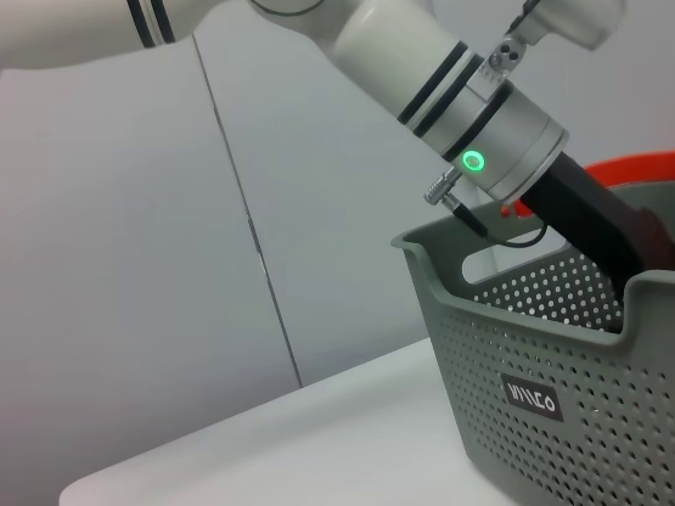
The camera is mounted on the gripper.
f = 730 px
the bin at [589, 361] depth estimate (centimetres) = 39.3
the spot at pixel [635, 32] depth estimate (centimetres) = 69.1
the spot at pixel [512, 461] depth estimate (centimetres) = 51.7
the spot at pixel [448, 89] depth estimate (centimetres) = 46.5
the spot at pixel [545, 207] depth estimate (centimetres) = 48.8
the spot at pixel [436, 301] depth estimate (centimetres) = 53.4
